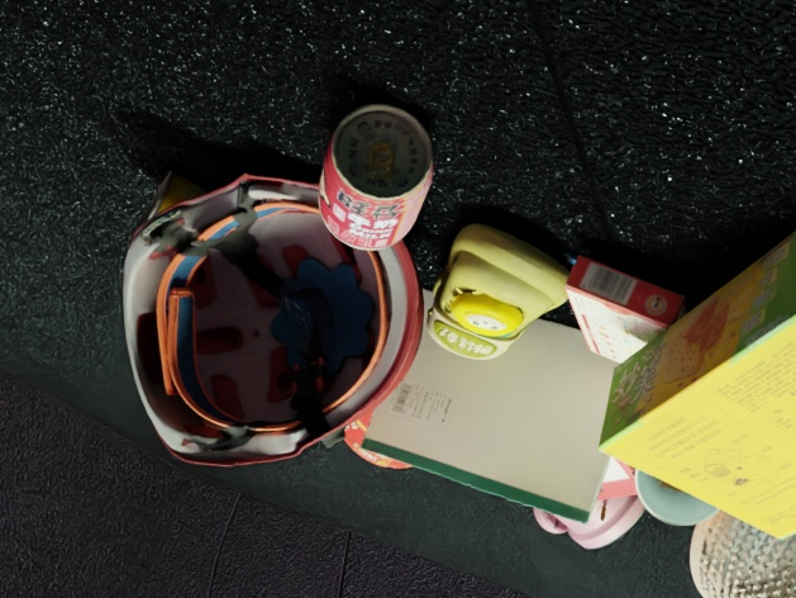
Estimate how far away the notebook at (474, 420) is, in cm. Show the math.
Endpoints: (374, 410), (600, 488)
Real size ~ 19.5 cm
Apparent size = sqrt((600 - 374)**2 + (488 - 410)**2) = 239 px
Focal length ~ 1160 px
Distance from the camera = focal length * real size / apparent size = 1160 * 19.5 / 239 = 94.6 cm
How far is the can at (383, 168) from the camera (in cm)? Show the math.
Endpoints: (375, 104), (375, 250)
Real size ~ 9.1 cm
Apparent size = 250 - 104 = 146 px
Distance from the camera = focal length * real size / apparent size = 1160 * 9.1 / 146 = 72.3 cm
